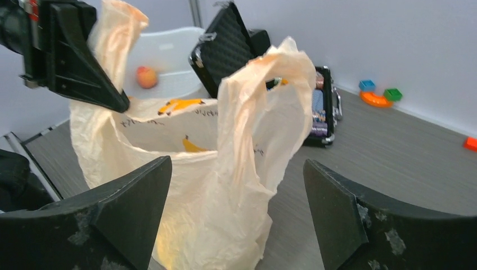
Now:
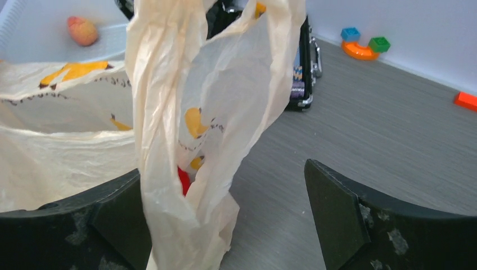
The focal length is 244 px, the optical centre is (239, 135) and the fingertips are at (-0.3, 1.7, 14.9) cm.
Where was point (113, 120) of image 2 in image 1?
[186, 140]
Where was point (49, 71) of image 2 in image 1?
[162, 103]
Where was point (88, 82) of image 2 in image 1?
[190, 111]
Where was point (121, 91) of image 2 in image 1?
[200, 119]
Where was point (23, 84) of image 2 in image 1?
[147, 111]
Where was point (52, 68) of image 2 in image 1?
[163, 102]
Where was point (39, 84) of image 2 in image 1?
[158, 112]
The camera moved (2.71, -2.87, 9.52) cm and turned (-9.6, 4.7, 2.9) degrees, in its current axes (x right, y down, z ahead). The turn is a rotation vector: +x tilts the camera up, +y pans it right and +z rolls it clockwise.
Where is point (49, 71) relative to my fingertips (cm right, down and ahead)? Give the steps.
Match in image 1: (162, 103)
Lens distortion: small
With the camera's turn undone = (162, 103) rotated by (9.6, -4.7, -2.9) degrees = (133, 63)
Shift in x = 133 - 49 = 84 px
Pixels from centre = 133 - 239 = -106 px
Depth = (focal length * move right - pixels from centre * move ahead) / shift = (244 * 2.71 - (-106) * 9.52) / 84 = (661.24 - (-1009.12)) / 84 = 1670.36 / 84 = 19.9 cm
Right of the camera ~ -15.7 cm
Down from the camera ~ -5.3 cm
Offset = (right, down, depth) - fingertips = (-15.7, -5.3, 19.9) - (-0.3, 1.7, 14.9) = (-15.4, -7.0, 5.0) cm
If I closed now, would that point be between the fingertips? no
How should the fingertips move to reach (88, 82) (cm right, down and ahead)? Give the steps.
Match in image 1: (190, 111)
Lens distortion: small
With the camera's turn undone = (190, 111) rotated by (9.6, -4.7, -2.9) degrees = (165, 71)
Shift in x = 165 - 88 = 77 px
Pixels from centre = 165 - 239 = -74 px
Depth = (focal length * move right - pixels from centre * move ahead) / shift = (244 * 2.71 - (-74) * 9.52) / 77 = (661.24 - (-704.48)) / 77 = 1365.72 / 77 = 17.7 cm
Right of the camera ~ -11.1 cm
Down from the camera ~ -3.9 cm
Offset = (right, down, depth) - fingertips = (-11.1, -3.9, 17.7) - (-0.3, 1.7, 14.9) = (-10.8, -5.6, 2.8) cm
If I closed now, would that point be between the fingertips? no
